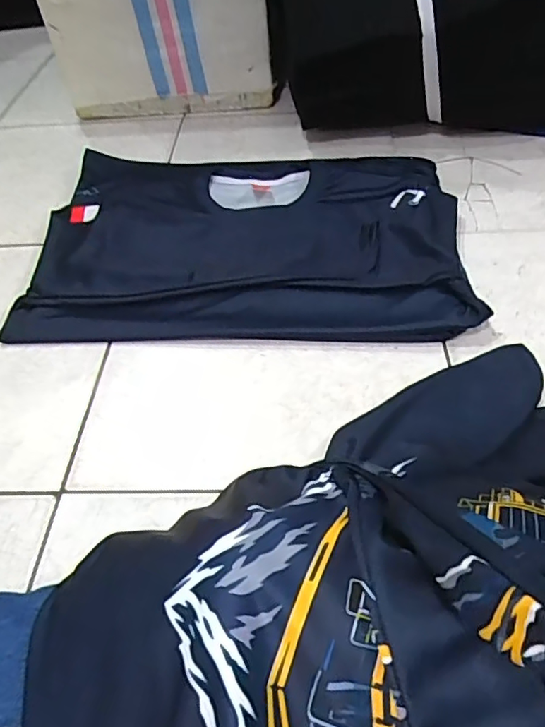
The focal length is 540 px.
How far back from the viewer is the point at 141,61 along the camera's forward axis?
3.092 ft

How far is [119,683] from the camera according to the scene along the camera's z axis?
12.08 inches

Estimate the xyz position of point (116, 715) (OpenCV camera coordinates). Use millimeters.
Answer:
(-84, 188, 305)

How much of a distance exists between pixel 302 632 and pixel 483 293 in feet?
1.669

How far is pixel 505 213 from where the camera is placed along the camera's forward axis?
786 millimetres

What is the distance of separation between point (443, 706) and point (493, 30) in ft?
3.077

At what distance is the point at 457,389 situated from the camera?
55.3 cm

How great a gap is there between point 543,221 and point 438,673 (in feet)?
2.235

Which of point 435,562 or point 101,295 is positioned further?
point 101,295

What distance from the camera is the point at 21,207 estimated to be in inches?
32.77

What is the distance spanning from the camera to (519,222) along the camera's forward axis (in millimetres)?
767

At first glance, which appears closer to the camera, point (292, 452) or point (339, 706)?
point (339, 706)

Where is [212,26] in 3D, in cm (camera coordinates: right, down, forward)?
(-10.4, -58.9, 90.0)

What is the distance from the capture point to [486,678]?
265mm

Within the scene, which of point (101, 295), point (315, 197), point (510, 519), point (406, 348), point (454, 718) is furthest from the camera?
point (315, 197)

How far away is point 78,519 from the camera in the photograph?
50.5 cm

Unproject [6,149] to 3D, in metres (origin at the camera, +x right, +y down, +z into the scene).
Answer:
(-0.487, -0.392, 0.962)

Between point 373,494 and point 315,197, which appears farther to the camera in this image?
point 315,197

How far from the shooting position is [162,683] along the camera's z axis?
0.957 ft

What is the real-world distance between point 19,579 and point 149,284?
0.360 meters

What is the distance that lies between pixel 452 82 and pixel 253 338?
2.208 ft

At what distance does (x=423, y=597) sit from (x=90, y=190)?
2.452 ft

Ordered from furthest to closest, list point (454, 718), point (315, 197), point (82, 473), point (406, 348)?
1. point (315, 197)
2. point (406, 348)
3. point (82, 473)
4. point (454, 718)
